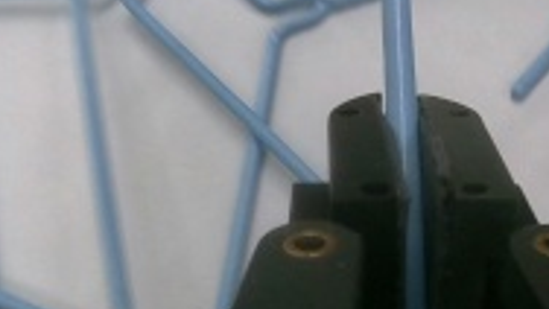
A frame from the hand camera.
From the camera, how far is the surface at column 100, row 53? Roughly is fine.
22 cm from the camera.
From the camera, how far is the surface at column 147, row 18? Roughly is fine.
22 cm from the camera.
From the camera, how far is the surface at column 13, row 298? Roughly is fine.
18 cm from the camera.
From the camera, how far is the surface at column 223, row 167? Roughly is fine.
19 cm from the camera.
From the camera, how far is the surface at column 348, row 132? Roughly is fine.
11 cm from the camera.
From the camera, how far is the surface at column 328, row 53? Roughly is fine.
21 cm from the camera.
